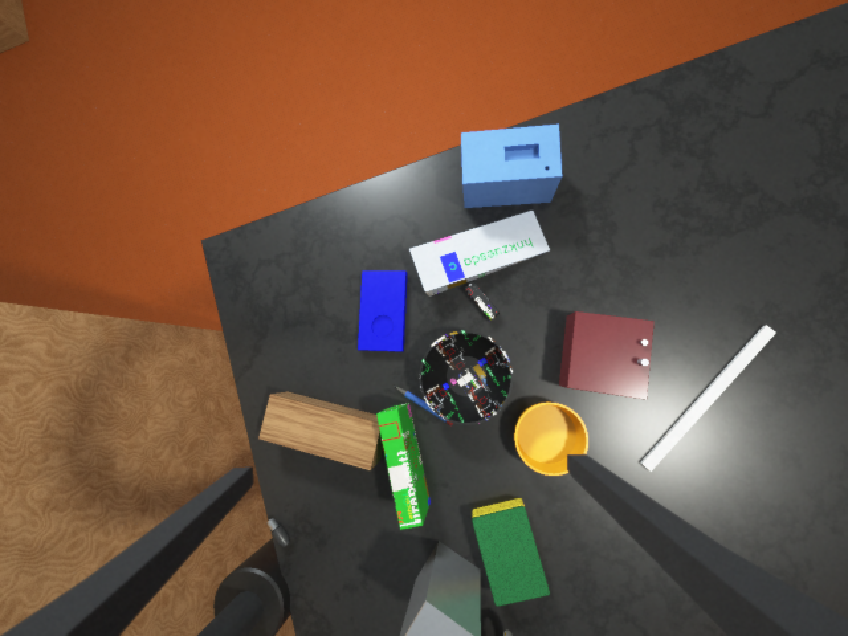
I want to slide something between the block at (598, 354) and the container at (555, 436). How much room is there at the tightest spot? 1.9 cm.
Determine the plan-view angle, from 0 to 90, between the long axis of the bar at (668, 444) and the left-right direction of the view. 48 degrees.
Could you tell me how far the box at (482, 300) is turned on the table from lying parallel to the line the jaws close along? 54 degrees.
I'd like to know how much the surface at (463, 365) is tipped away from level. 1 degree.
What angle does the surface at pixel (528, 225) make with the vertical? 77 degrees.
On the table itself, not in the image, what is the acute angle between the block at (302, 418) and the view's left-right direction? 13 degrees.
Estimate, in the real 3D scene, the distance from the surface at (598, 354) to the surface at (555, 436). 11.2 cm.
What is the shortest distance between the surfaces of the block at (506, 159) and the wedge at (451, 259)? 0.9 cm.
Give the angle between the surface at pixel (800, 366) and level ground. 0 degrees.
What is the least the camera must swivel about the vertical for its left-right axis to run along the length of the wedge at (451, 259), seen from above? 20 degrees.
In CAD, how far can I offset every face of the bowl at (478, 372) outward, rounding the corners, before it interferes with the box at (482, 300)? 3.0 cm.
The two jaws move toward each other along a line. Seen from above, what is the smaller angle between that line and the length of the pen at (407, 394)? 33 degrees.
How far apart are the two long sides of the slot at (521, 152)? 1.7 cm.
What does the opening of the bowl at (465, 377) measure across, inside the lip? 10.0 cm.
